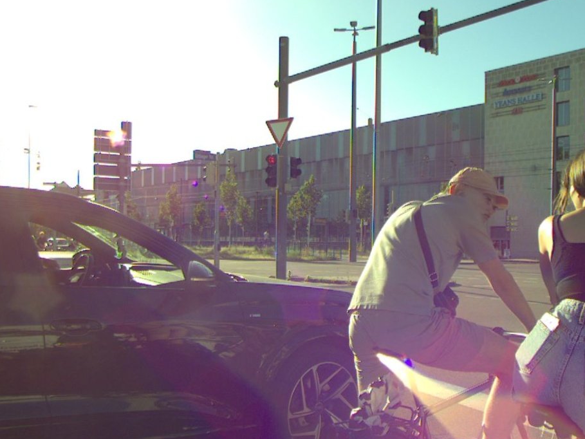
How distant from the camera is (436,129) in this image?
8103 centimetres

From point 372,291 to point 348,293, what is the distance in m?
0.16

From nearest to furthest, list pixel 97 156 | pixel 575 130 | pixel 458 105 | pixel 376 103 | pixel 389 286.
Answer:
pixel 389 286, pixel 376 103, pixel 97 156, pixel 575 130, pixel 458 105

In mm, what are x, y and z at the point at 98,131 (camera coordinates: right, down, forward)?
(-10034, -4346, 32124)

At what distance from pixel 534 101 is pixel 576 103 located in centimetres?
464

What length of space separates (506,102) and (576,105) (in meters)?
8.00

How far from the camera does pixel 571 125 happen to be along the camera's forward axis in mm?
67766

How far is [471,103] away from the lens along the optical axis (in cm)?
7728

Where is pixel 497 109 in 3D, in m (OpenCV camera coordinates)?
(23.30, -12.11, 74.29)

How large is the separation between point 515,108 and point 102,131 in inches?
2116

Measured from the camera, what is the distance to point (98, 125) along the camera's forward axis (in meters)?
32.2

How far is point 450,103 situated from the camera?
79.6 meters

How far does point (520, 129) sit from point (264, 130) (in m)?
61.9

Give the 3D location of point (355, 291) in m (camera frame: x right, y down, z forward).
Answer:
(0.25, 0.28, 2.57)

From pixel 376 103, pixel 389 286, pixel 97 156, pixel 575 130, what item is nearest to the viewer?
pixel 389 286

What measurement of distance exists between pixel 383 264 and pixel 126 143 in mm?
31884

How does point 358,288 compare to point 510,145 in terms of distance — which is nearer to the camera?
point 358,288

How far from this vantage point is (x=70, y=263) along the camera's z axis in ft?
15.1

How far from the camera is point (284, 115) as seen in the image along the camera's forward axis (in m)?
16.2

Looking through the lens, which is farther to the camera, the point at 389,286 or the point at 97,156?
the point at 97,156

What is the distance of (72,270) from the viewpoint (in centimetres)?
439

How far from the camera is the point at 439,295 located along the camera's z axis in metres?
2.74
